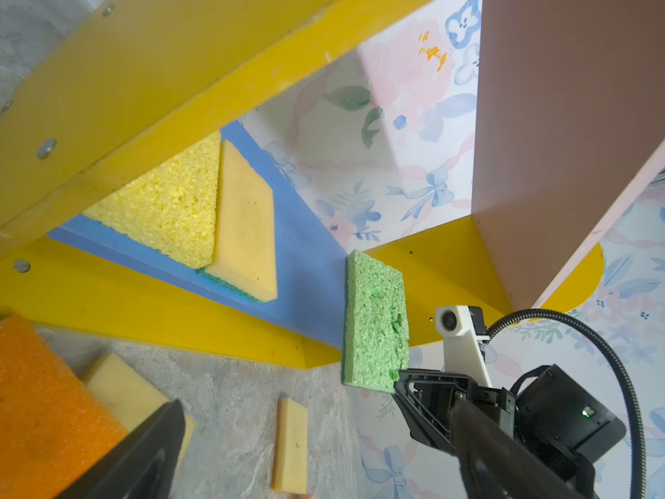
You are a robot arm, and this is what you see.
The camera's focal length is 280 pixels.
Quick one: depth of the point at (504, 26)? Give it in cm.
23.6 cm.
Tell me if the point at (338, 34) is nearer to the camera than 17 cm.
Yep.
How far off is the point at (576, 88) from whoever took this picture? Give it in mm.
178 mm.
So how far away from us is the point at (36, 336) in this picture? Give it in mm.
183 mm.
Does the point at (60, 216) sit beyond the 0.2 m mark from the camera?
Nope.
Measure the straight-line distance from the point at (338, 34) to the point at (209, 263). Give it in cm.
14.8 cm.
